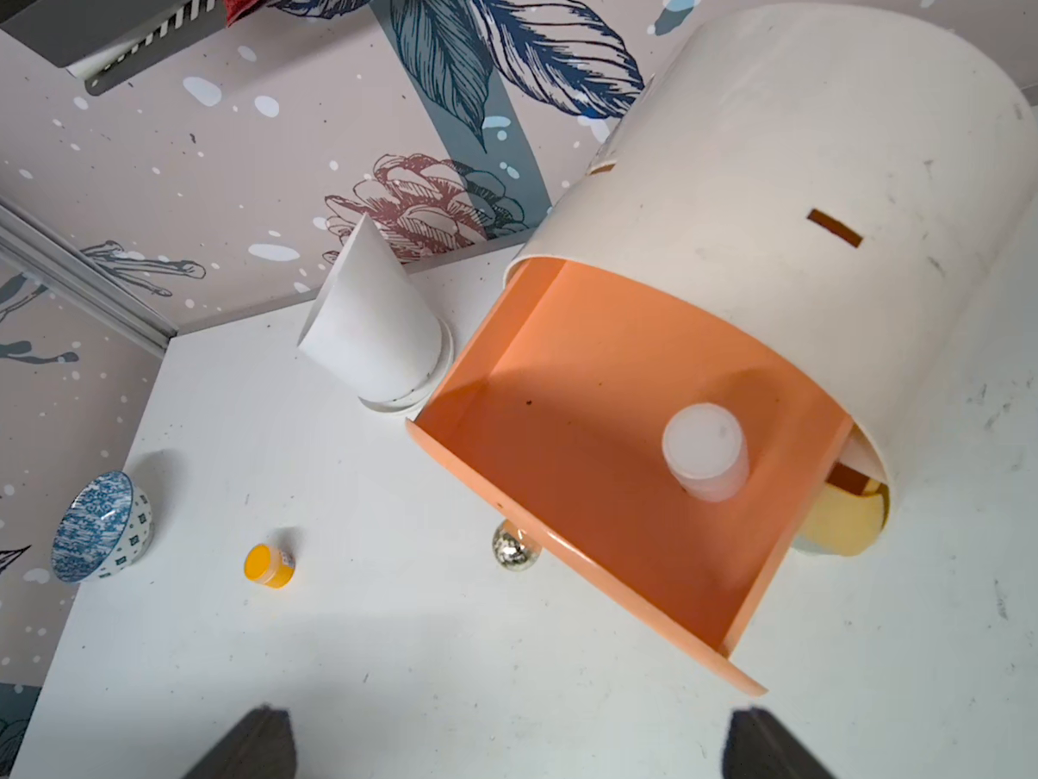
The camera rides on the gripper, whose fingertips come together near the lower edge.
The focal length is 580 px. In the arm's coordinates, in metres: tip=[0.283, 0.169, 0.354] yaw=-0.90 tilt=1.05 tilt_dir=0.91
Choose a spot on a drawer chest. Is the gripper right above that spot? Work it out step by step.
Drawer chest: pixel (837, 163)
Spot straight below the gripper: (713, 771)
Offset right in the image ≈ 0.105 m
Offset up in the image ≈ 0.199 m
Image right, in the arm's axes = (cos(yaw), sin(yaw)) = (cos(-0.90), sin(-0.90)) = (0.622, -0.783)
Image up, in the arm's axes = (-sin(yaw), cos(yaw)) = (0.783, 0.622)
Move = offset right × image right + offset up × image up = 0.105 × (0.622, -0.783) + 0.199 × (0.783, 0.622) = (0.221, 0.042) m
Goal = tip + move = (0.283, 0.169) + (0.221, 0.042) = (0.504, 0.211) m
Distance to move = √(0.221² + 0.042²) = 0.225 m
Lined up (within 0.02 m)? 0.225 ≥ 0.02, so no
